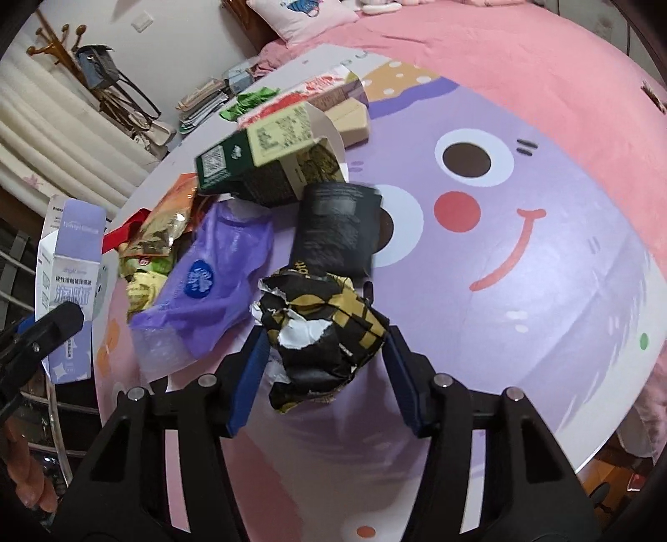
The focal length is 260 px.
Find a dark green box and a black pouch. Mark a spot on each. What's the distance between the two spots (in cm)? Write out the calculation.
Dark green box: at (259, 167), depth ≈ 15.2 cm
Black pouch: at (338, 229), depth ≈ 17.2 cm
Difference in the image plane ≈ 6.4 cm
Depth difference = 17.2 - 15.2 = 2.0 cm
Total distance = √(difference in the image plane² + depth difference²) = √(6.4² + 2.0²) = 6.7 cm
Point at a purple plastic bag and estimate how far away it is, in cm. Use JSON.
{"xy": [217, 276], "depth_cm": 16.0}
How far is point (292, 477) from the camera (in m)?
0.130
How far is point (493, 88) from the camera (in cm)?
37.2
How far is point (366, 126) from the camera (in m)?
0.207
